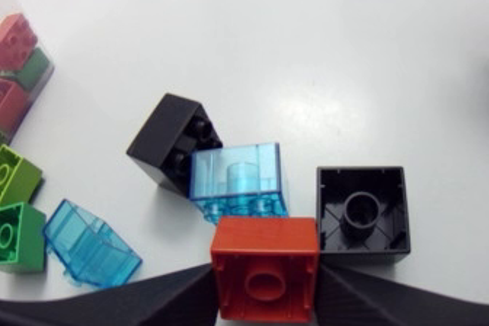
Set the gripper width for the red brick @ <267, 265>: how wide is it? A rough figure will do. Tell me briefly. To grasp the red brick @ <267, 265>, the gripper must open about 3 centimeters.
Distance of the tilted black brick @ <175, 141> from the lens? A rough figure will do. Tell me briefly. The depth of the tilted black brick @ <175, 141> is 12 centimeters.
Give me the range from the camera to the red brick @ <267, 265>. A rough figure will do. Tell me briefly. The red brick @ <267, 265> lies at roughly 10 centimeters from the camera.
